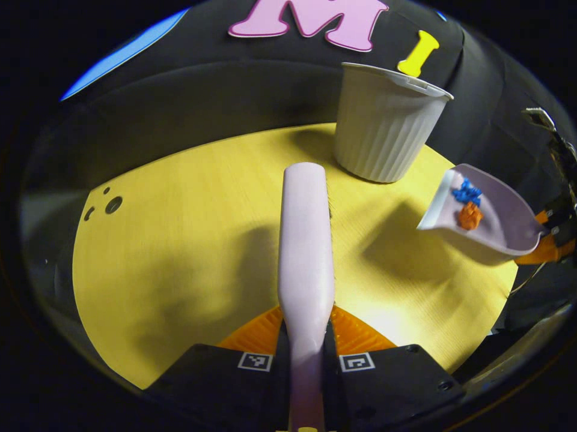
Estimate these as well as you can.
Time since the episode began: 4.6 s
### Give the depth of the spot at (158, 270) relative to the camera. Answer in metres. Leave out the unit.
0.203

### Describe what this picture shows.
A gripper holds a pale handle above a yellow wooden surface, with a whitish bin at the back and a dustpan holding blue and orange crumpled bits on the right.

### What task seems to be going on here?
Sweeping up and emptying scraps into a bin

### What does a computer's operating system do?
It manages the computer's hardware and lets other programs run on it.

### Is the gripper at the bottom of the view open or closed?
It looks closed around a pale handle.

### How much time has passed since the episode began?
4.6 s

### Give me the depth of the round yellow wooden desktop at (176, 240). Answer in metres. Leave out the unit.
0.235

### Work out how far the spot at (171, 208) is from the camera's viewpoint. Answer in metres. Leave out the unit.
0.272

### Going by depth from the camera, is the spot at (218, 161) the nearer one relative to the spot at (351, 232)?
no

